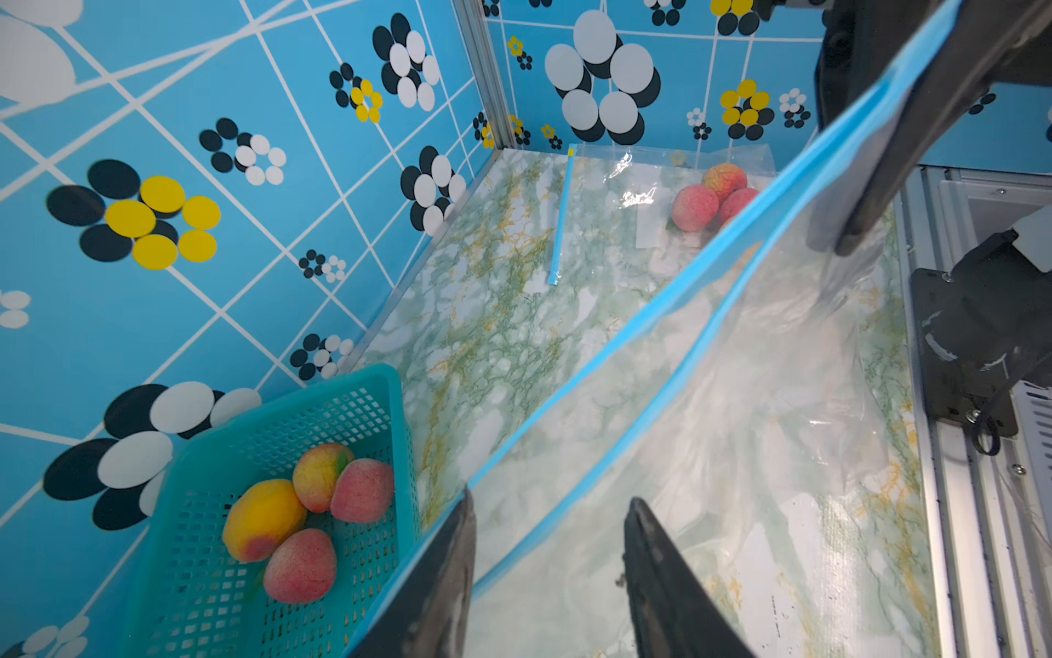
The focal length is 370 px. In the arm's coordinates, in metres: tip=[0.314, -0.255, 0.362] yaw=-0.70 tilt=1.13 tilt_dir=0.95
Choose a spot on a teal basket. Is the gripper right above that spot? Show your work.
Teal basket: pixel (365, 399)
Where the gripper would land: (606, 588)
Error right in the image ≈ -0.272 m
Error up in the image ≈ 0.179 m
Image right, in the arm's axes = (cos(yaw), sin(yaw)) = (cos(-0.70), sin(-0.70)) = (0.765, -0.644)
Image up, in the arm's axes = (-sin(yaw), cos(yaw)) = (0.644, 0.765)
Move = error right × image right + error up × image up = -0.272 × (0.765, -0.644) + 0.179 × (0.644, 0.765) = (-0.093, 0.312) m
Target = tip + move = (0.314, -0.255) + (-0.093, 0.312) = (0.221, 0.057) m
Length of the move = √((-0.093)² + 0.312²) = 0.326 m
Lined up (within 0.02 m)? 0.326 ≥ 0.02, so no
